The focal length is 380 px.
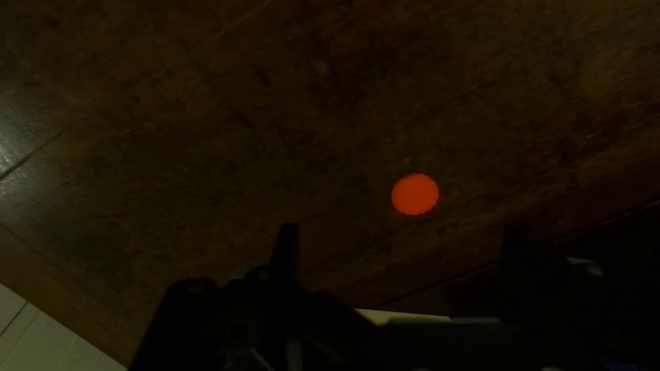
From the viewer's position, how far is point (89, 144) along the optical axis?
246 millimetres

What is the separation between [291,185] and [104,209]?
0.139m

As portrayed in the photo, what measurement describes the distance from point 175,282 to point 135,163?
0.113 m

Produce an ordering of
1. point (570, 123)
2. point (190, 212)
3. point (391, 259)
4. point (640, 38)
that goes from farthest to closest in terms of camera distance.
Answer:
point (391, 259) → point (190, 212) → point (570, 123) → point (640, 38)

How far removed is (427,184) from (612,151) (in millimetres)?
118

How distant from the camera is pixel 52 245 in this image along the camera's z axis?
0.970ft

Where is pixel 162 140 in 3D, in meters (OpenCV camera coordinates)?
(-0.109, -0.030, 0.242)

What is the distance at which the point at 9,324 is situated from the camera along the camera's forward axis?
0.354 metres

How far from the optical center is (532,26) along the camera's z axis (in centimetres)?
20.2

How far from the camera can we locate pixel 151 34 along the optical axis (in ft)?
0.678

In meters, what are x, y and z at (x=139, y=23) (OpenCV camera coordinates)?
(-0.104, -0.088, 0.204)

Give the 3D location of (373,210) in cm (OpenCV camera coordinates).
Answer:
(2.9, 1.6, 26.9)

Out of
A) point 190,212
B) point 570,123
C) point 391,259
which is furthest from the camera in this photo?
point 391,259

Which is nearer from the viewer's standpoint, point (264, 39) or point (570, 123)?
point (264, 39)

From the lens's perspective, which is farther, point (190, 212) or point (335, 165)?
point (190, 212)

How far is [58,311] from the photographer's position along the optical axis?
1.116 ft

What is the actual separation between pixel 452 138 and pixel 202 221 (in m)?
0.184

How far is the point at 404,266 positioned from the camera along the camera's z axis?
0.981ft

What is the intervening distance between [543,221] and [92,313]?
38.5 centimetres

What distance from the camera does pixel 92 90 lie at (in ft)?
0.740

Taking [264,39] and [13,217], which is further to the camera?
[13,217]

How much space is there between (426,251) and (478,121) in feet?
0.356

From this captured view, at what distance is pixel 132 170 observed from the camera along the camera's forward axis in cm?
25.5
